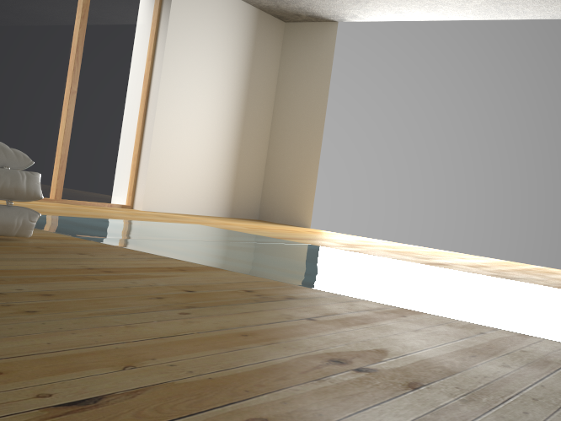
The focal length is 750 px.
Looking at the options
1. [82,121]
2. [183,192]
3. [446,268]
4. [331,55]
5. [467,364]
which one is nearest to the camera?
[467,364]

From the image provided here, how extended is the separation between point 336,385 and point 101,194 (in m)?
5.90

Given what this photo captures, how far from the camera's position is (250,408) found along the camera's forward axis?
4.07 feet

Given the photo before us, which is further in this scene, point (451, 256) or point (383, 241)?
point (383, 241)

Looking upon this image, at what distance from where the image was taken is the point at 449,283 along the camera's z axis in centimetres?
405

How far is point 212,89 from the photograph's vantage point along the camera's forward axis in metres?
8.06

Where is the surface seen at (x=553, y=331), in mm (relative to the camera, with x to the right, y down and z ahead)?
(981, 431, 2743)

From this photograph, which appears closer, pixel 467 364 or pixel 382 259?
pixel 467 364

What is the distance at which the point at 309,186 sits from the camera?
880 cm

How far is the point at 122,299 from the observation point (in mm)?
2109

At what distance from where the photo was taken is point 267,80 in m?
8.93

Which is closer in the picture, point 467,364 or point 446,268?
point 467,364

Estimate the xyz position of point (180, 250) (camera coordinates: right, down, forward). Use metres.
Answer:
(-0.50, 0.20, 3.76)

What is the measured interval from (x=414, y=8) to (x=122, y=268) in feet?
19.0

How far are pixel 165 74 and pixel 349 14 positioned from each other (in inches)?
90.4

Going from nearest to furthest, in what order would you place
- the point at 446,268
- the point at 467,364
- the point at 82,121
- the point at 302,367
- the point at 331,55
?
the point at 302,367 → the point at 467,364 → the point at 446,268 → the point at 82,121 → the point at 331,55

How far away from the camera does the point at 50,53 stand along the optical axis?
632cm

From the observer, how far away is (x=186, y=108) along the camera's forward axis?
7725 mm

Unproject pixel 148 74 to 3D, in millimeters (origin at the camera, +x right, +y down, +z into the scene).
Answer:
(-1319, -1356, 7370)

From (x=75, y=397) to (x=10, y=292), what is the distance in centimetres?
90

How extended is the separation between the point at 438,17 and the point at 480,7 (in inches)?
25.6

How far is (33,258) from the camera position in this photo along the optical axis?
8.82ft

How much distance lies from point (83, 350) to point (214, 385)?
292 millimetres
